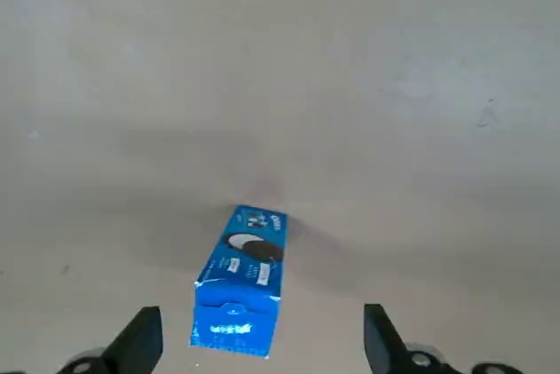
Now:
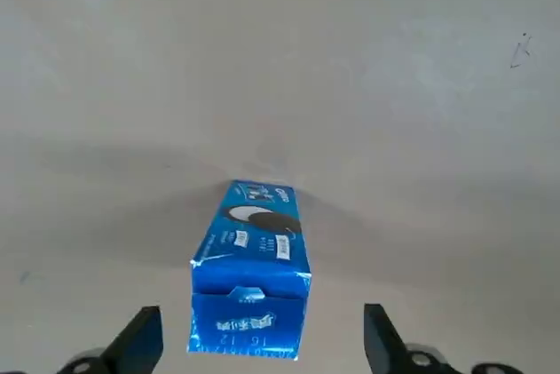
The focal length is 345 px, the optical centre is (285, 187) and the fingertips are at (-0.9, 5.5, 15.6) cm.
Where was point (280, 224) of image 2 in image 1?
[266, 253]
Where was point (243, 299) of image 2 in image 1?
[230, 312]
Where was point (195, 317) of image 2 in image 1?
[196, 321]
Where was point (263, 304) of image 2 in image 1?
[244, 316]
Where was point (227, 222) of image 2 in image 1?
[226, 249]
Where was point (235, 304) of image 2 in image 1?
[224, 314]
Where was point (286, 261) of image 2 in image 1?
[264, 286]
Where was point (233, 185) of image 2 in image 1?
[237, 211]
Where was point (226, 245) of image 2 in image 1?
[222, 270]
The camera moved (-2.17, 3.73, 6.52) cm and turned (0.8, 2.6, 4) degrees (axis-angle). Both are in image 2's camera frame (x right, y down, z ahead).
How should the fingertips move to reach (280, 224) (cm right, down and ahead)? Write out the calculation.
Same point in image 1: (266, 253)
Lens distortion: small
With the camera's turn undone = (266, 253) rotated by (-0.8, -2.6, -4) degrees = (255, 260)
Shift in y = 260 - 224 = 36 px
Pixels from centre = 260 - 187 = 73 px
Depth = (focal length · move down - pixels from centre · move ahead) / shift = (345 · 3.73 - 73 · 6.52) / 36 = (1286.85 - 475.96) / 36 = 810.89 / 36 = 22.5 cm
Right of the camera = (x - centre x) · depth / focal length = (280 - 285) · 22.5 / 345 = -0.3 cm
Down from the camera = (y - centre y) · depth / focal length = (224 - 187) · 22.5 / 345 = 2.4 cm
From the fingertips = (right, down, depth) - fingertips = (-0.3, 2.4, 22.5) - (-0.9, 5.5, 15.6) = (0.6, -3.1, 6.9) cm
Is that point where the fingertips would close? no
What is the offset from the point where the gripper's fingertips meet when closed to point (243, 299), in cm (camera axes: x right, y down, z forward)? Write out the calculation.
Same point in image 1: (230, 312)
Lens distortion: small
With the camera's turn undone = (230, 312) rotated by (-0.8, -2.6, -4) degrees = (223, 323)
Shift in y = 323 - 299 = 24 px
Pixels from centre = 323 - 187 = 136 px
Depth = (focal length · move down - pixels from centre · move ahead) / shift = (345 · 3.73 - 136 · 6.52) / 24 = (1286.85 - 886.72) / 24 = 400.13 / 24 = 16.7 cm
Right of the camera = (x - centre x) · depth / focal length = (243 - 285) · 16.7 / 345 = -2.0 cm
Down from the camera = (y - centre y) · depth / focal length = (299 - 187) · 16.7 / 345 = 5.4 cm
From the fingertips = (right, down, depth) - fingertips = (-2.0, 5.4, 16.7) - (-0.9, 5.5, 15.6) = (-1.1, -0.1, 1.1) cm
Is that point where the fingertips would close? maybe
